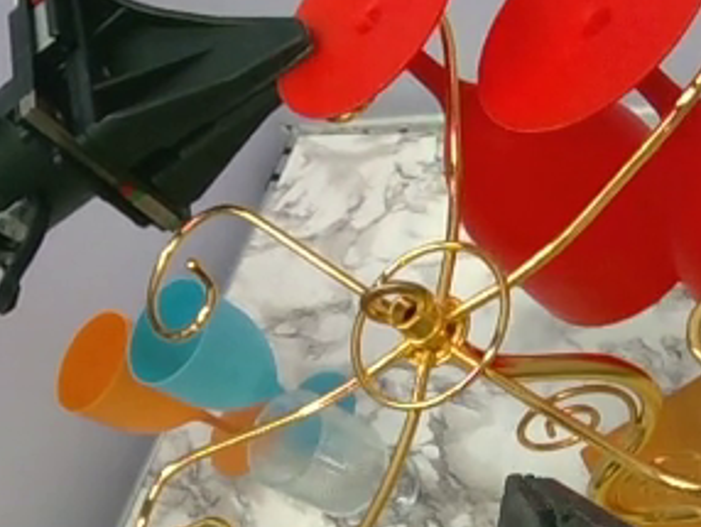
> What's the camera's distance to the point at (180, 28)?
It's roughly 36.3 cm from the lens.
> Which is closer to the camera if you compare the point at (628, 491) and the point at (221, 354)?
The point at (628, 491) is nearer the lens.
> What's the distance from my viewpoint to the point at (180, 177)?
Its depth is about 36.1 cm.
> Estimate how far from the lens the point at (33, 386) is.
Depth: 84.8 cm.
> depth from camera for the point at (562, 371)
Maybe 32.8 cm.
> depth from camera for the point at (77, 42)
I'd say 36.7 cm.
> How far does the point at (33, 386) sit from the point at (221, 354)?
Roughly 28.5 cm.
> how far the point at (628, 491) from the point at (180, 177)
33.9 cm
